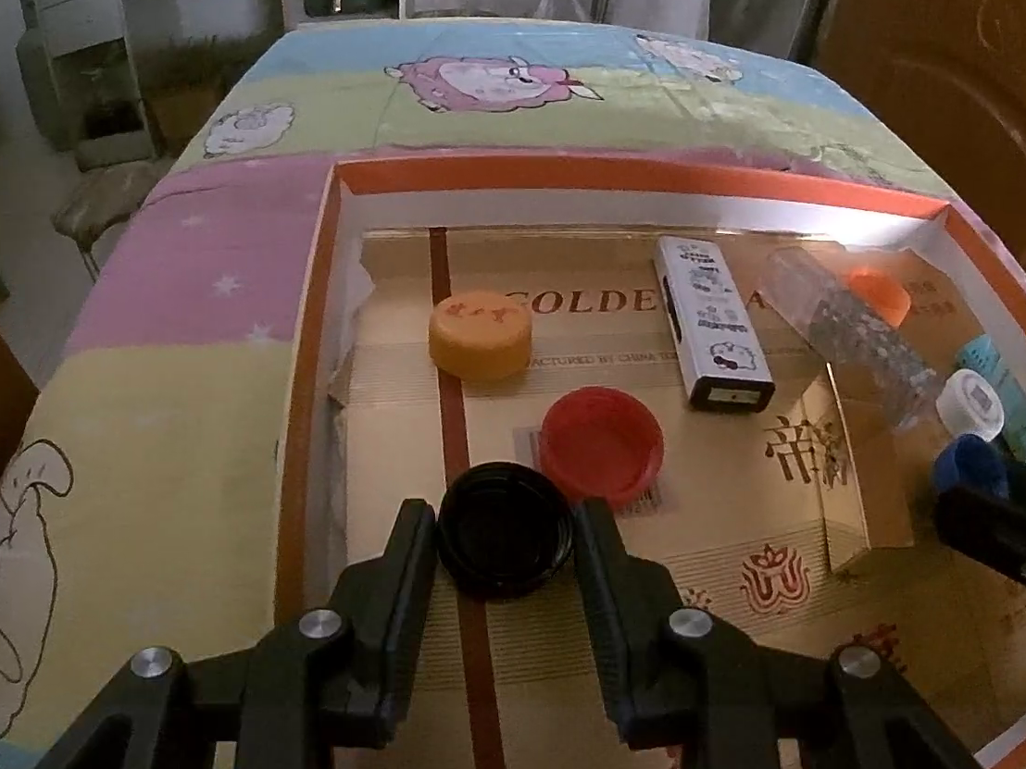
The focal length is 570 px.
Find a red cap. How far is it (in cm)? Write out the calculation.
Position in the image: (605, 444)
Edges: (537, 432), (663, 460)
Size in pixels = sqrt((663 - 537)^2 + (460 - 432)^2) = 129 px
Real size: about 3.1 cm
Distance from the camera = focal length * real size / size in pixels = 570 * 3.1 / 129 = 13.7 cm
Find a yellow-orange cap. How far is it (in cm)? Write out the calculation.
Position in the image: (480, 337)
Edges: (427, 335), (531, 339)
Size in pixels = sqrt((531 - 427)^2 + (339 - 335)^2) = 104 px
Real size: about 2.9 cm
Distance from the camera = focal length * real size / size in pixels = 570 * 2.9 / 104 = 15.9 cm
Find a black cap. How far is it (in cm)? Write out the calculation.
Position in the image: (506, 541)
Edges: (506, 462), (506, 599)
Size in pixels = 599 - 462 = 137 px
Real size: about 3.0 cm
Distance from the camera = focal length * real size / size in pixels = 570 * 3.0 / 137 = 12.5 cm
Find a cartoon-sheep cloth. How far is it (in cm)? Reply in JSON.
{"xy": [191, 314], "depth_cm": 17.6}
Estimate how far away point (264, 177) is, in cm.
23.8
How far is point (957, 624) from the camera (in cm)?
11.8
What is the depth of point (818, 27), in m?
0.89
